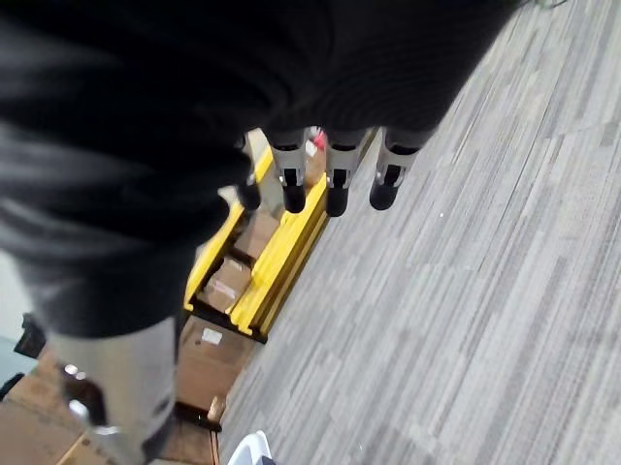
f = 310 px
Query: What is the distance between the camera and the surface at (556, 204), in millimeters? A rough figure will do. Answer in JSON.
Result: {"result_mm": 690}
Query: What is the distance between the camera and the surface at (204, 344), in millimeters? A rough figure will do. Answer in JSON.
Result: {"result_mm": 1753}
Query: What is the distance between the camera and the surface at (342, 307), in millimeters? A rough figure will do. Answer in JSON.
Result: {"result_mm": 1249}
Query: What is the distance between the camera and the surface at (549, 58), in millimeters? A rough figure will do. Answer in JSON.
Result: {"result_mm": 914}
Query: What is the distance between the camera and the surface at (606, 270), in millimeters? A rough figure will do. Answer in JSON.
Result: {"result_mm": 546}
